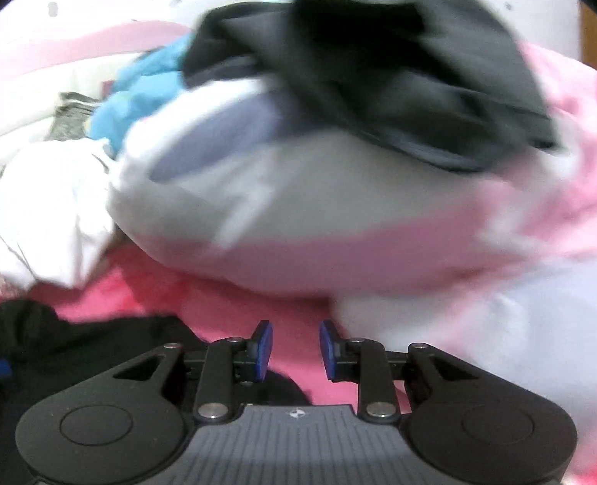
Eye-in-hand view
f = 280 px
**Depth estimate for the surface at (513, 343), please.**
In this image, the depth of the surface at (513, 343) is roughly 12.5 centimetres.

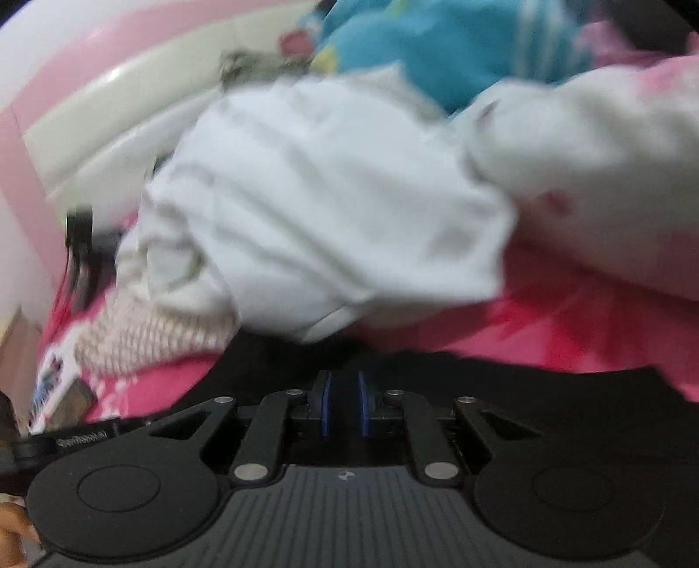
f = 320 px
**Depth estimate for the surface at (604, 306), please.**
In this image, the depth of the surface at (604, 306) is roughly 17.5 centimetres.

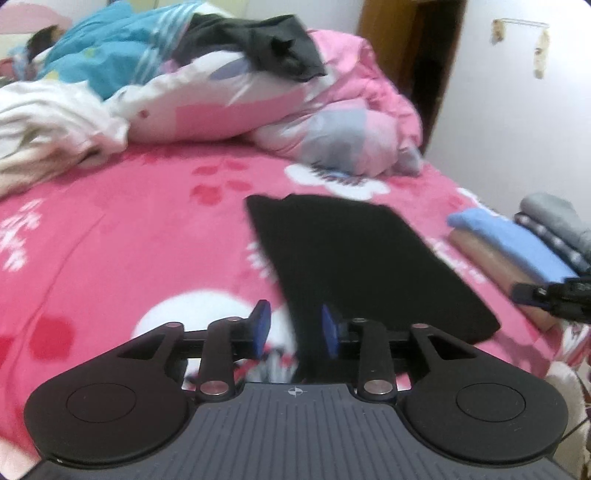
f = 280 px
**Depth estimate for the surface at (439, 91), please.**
In this image, the depth of the surface at (439, 91) is roughly 175.0 centimetres.

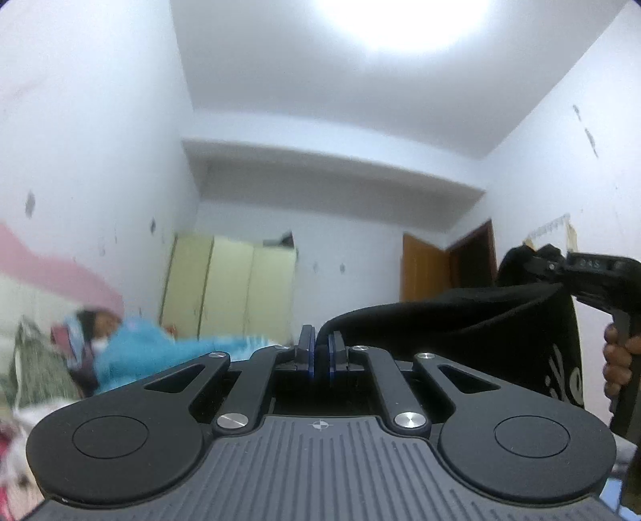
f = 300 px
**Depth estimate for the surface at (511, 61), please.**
In this image, the depth of the surface at (511, 61) is roughly 135.5 centimetres.

